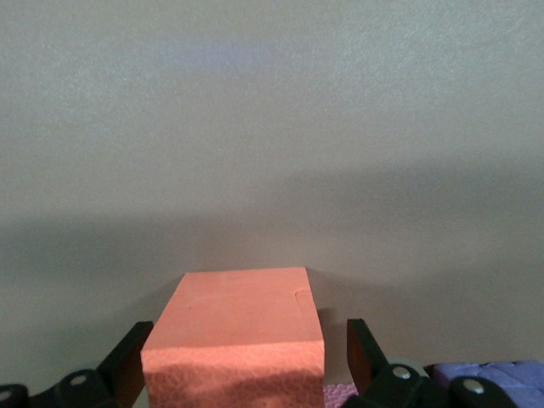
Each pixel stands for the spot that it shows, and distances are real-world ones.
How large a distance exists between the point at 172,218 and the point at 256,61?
0.270 feet

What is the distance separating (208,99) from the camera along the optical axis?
0.490 ft

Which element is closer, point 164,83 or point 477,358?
point 164,83

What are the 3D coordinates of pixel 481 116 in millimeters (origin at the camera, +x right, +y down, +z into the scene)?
(97, -41, 152)

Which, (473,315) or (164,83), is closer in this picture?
(164,83)

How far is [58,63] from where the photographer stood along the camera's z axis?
0.481 ft

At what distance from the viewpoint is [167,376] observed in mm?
108

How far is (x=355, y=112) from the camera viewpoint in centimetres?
15.1

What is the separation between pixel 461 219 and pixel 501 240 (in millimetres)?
24

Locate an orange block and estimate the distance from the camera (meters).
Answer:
(234,326), 0.118 meters

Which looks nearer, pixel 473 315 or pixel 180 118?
pixel 180 118

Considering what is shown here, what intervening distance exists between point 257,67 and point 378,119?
2.37 inches

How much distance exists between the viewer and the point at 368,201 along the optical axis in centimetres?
15.8

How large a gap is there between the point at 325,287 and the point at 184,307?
71 mm

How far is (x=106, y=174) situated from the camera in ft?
0.509

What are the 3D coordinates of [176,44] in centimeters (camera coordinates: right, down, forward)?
(-4.3, -7.1, 14.5)

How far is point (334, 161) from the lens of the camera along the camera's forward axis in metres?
0.154

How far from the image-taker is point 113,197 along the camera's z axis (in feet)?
0.515
